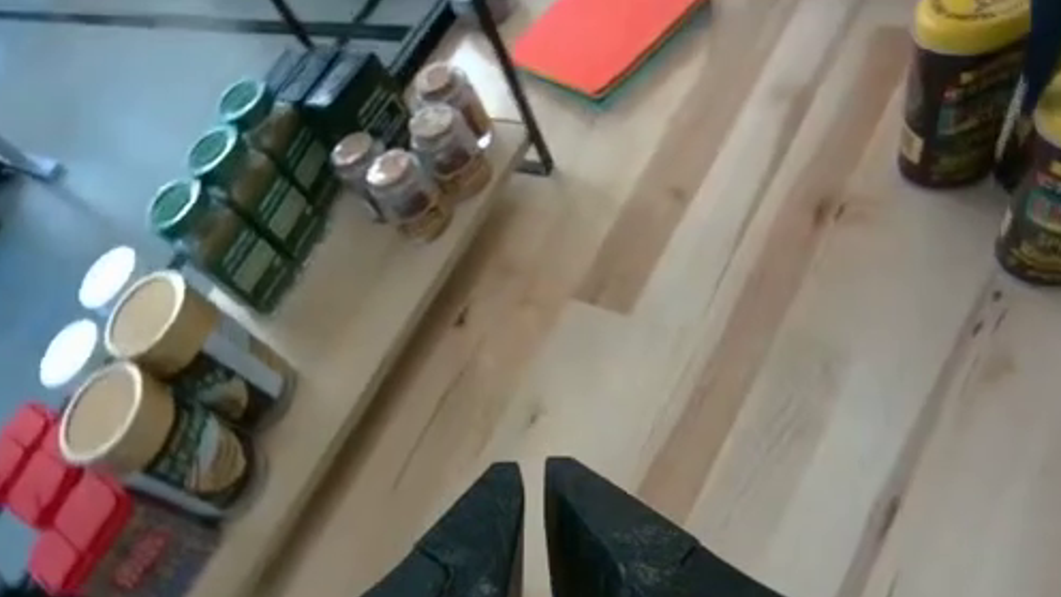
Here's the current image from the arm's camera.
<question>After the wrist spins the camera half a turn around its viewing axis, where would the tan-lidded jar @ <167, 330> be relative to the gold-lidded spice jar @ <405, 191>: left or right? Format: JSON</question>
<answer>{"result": "right"}</answer>
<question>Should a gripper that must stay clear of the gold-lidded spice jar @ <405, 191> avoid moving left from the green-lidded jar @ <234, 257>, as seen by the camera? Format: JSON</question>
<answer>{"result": "no"}</answer>
